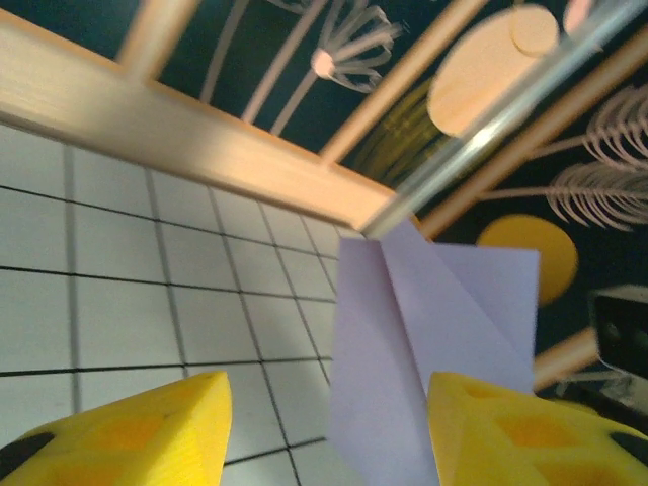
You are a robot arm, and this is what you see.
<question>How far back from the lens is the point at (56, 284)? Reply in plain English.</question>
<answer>Roughly 37.1 centimetres from the viewpoint.</answer>
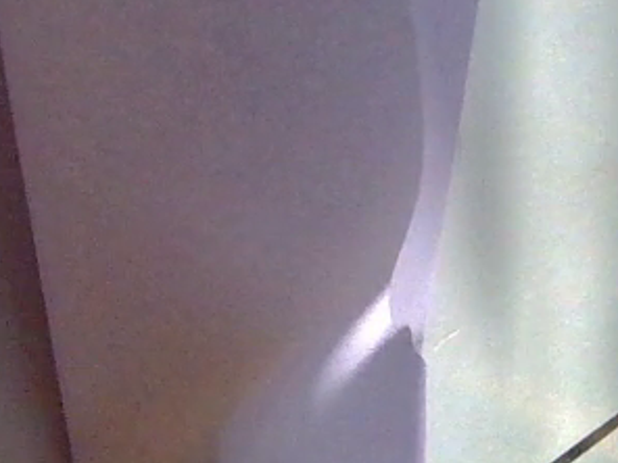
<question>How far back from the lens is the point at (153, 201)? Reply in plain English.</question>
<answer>Roughly 7.7 centimetres from the viewpoint.</answer>
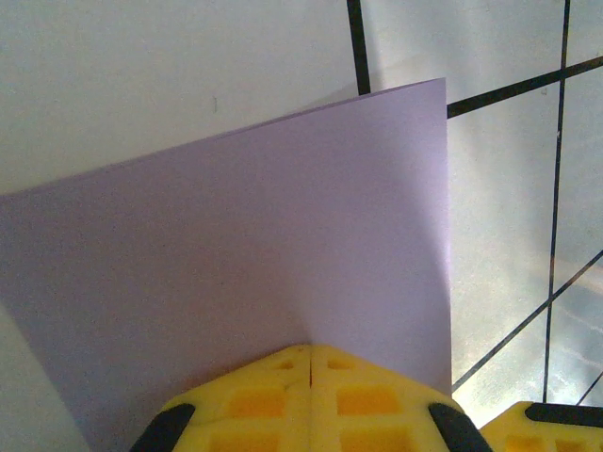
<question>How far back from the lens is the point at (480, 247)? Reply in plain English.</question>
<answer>Roughly 13.0 centimetres from the viewpoint.</answer>
